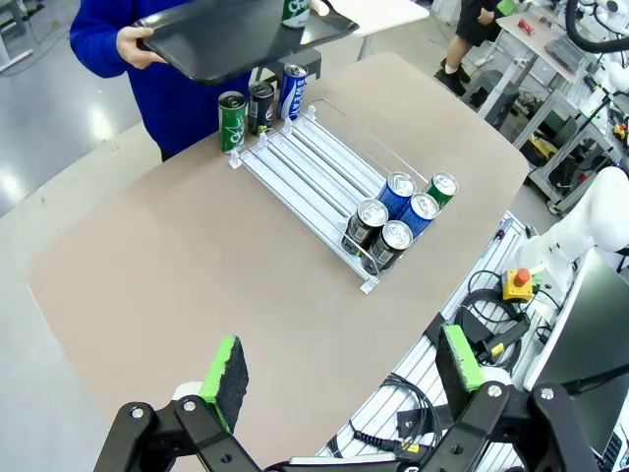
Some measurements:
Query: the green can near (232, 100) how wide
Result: Around 5.0 centimeters, I'd say.
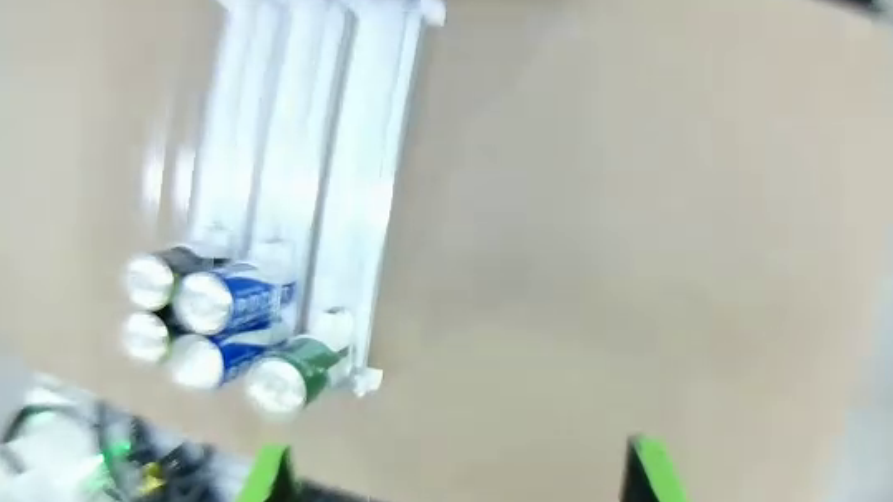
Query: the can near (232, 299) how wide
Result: Around 5.7 centimeters, I'd say.
